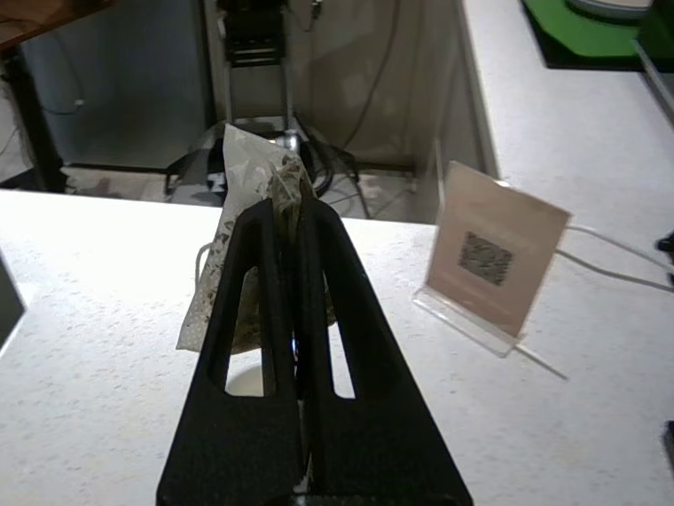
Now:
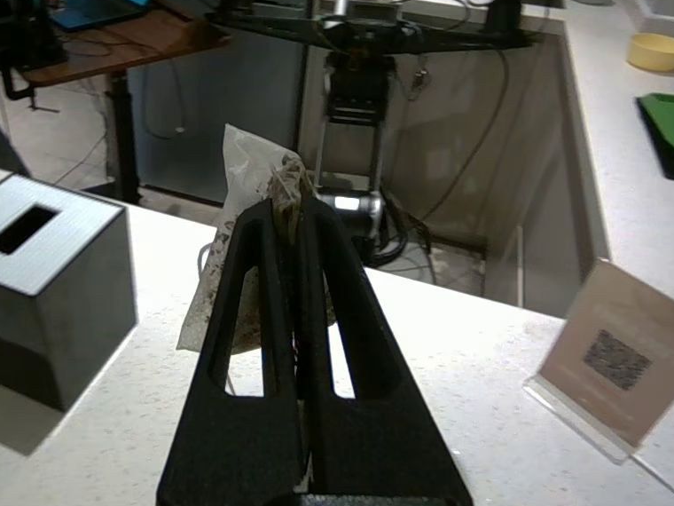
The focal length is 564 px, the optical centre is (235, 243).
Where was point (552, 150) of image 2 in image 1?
[452, 58]
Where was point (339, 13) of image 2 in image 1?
out of view
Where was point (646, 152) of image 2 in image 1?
[528, 45]
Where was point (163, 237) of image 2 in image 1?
[48, 218]
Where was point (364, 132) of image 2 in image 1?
[270, 72]
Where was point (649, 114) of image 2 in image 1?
[529, 7]
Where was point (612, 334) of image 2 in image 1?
[477, 234]
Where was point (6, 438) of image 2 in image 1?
out of view
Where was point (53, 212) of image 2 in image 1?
out of view
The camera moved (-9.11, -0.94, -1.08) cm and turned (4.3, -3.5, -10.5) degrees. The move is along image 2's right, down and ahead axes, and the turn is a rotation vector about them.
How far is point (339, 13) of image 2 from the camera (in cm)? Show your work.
Match in image 1: out of view, so can't triangulate
Depth by eye ~ 129.8 cm
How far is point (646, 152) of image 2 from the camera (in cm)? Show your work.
Match in image 1: (528, 45)
Lens distortion: too large to triangulate
Depth by eye ~ 89.9 cm
